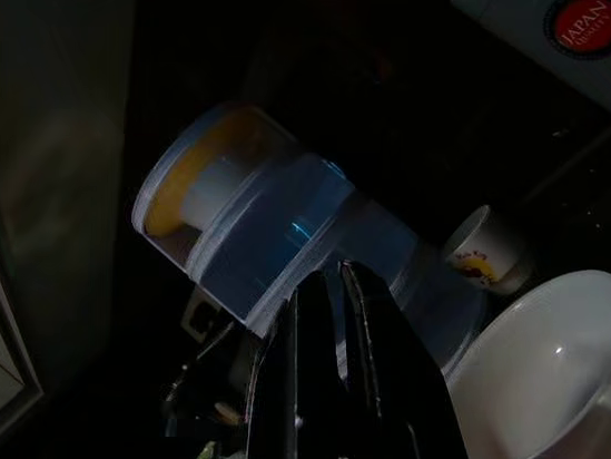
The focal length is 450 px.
Can you tell if pixel (532, 30) is closer to the camera than pixel (505, 380)? (yes/no) Answer: Yes.
In this photo, does pixel (228, 266) lie less than 28 centimetres from the point the shot was taken from? (yes/no) Answer: No.
How far from pixel (345, 221) is pixel (528, 314)? Measure in cm. Leave out the unit. Answer: 22.4
Of pixel (363, 298) and pixel (528, 314), which sits deeper in the scene? Answer: pixel (528, 314)
